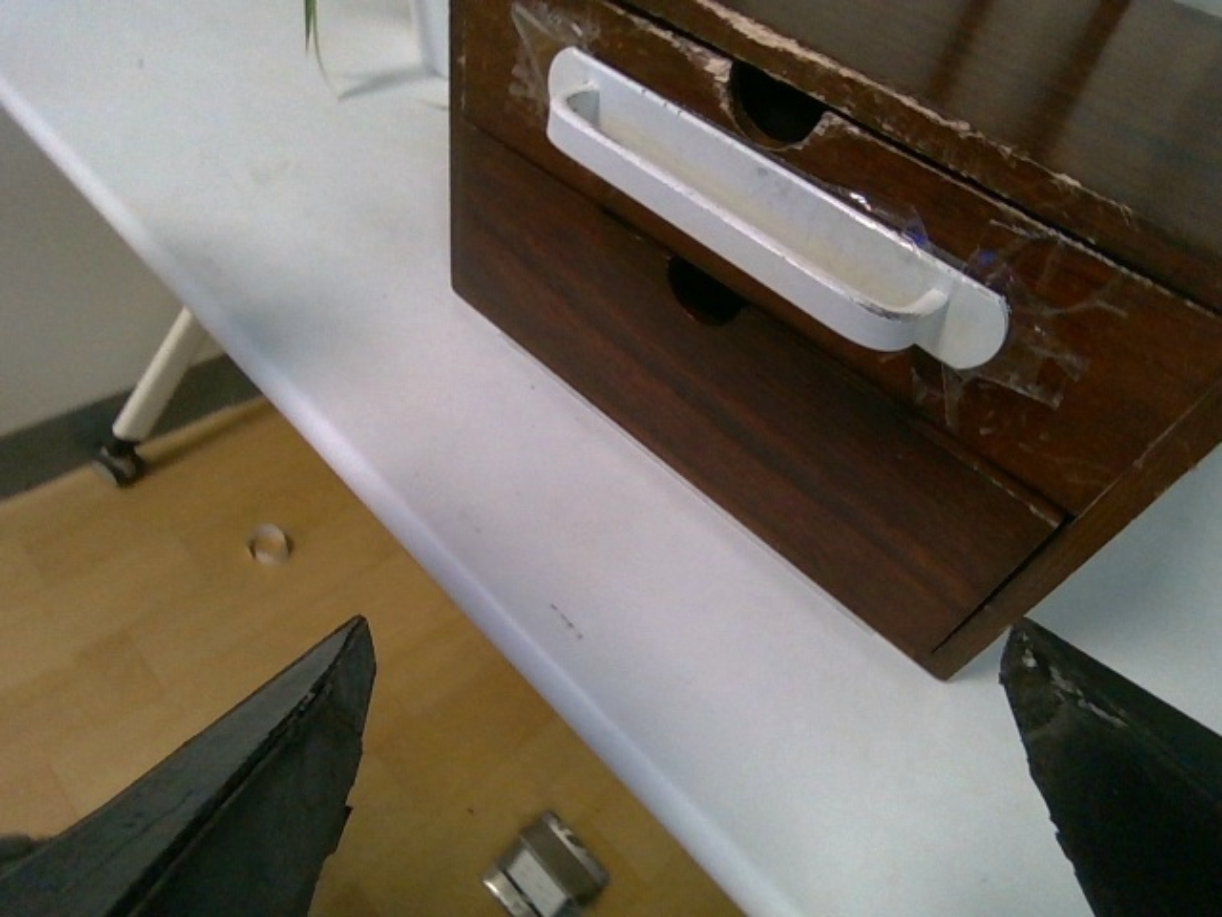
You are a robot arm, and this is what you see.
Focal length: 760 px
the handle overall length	18.5 centimeters
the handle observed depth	27.1 centimeters
